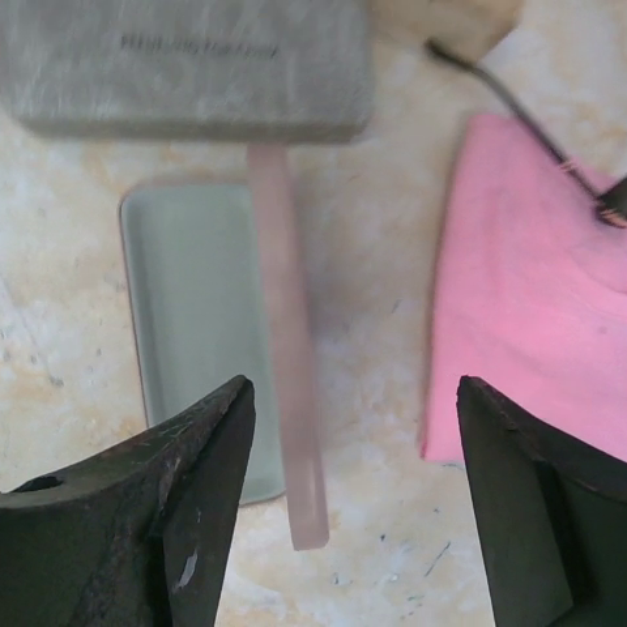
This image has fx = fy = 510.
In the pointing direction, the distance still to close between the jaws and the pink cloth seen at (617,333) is 11 centimeters.
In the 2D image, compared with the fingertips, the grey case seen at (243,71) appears higher.
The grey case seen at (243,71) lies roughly 16 centimeters from the fingertips.
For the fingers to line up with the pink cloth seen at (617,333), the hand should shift 15 centimeters right.
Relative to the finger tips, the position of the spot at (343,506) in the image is lower.
